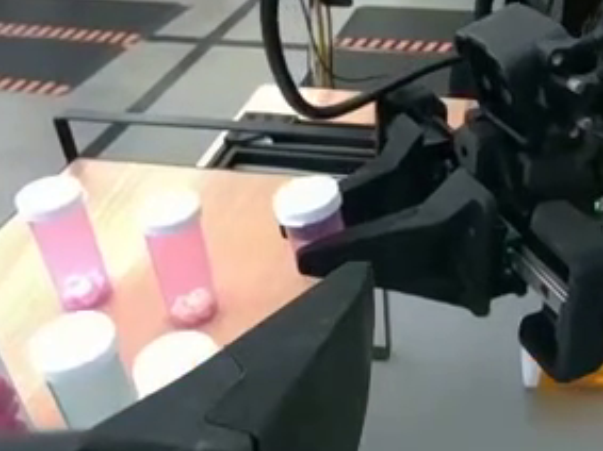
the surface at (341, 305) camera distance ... 9 centimeters
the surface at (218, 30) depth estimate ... 316 centimeters
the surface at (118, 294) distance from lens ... 37 centimeters
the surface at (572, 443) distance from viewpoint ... 42 centimeters
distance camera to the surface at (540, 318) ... 26 centimeters
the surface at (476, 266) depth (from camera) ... 27 centimeters
